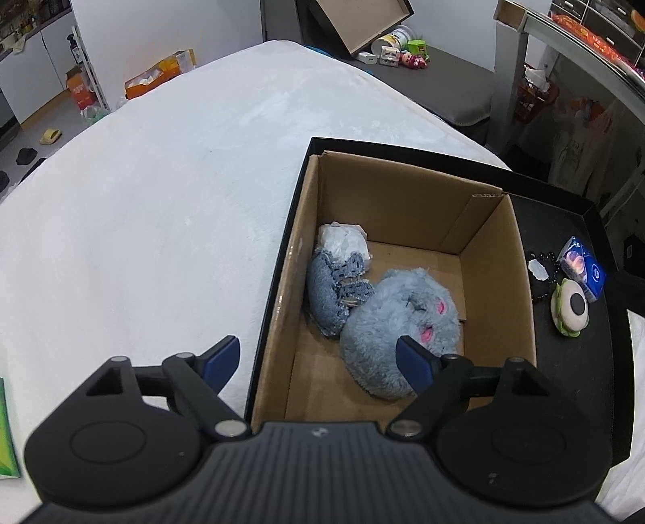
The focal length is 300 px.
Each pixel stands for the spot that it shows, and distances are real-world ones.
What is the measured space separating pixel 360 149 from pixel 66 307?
0.382 metres

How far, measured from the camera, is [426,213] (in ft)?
0.765

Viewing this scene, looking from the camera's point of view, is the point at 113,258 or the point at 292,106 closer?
the point at 113,258

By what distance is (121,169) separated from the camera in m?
0.346

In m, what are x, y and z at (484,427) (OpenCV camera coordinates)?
(0.038, 0.036, 0.054)

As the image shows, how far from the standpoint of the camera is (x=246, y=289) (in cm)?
26.0

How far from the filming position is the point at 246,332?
241mm

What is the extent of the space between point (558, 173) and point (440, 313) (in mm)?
629

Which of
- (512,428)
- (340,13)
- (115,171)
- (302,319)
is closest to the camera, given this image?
(512,428)

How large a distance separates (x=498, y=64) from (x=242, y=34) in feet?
4.640

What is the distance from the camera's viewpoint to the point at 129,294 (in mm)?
256

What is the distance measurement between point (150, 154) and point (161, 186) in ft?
0.268

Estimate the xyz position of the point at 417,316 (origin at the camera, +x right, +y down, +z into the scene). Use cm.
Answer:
(6.1, 3.0, 18.0)

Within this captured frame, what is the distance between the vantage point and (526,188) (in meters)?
0.307

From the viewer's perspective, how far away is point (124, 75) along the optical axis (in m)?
0.943

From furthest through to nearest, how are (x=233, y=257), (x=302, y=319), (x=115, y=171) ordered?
(x=115, y=171) > (x=233, y=257) > (x=302, y=319)

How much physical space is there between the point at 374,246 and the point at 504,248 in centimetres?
11.9

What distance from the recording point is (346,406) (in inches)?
8.13

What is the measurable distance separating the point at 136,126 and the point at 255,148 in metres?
0.251

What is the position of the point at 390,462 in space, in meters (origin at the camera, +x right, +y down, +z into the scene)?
(0.014, 0.038, 0.048)

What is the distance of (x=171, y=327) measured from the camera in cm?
24.1

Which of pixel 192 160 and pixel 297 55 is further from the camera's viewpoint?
pixel 297 55
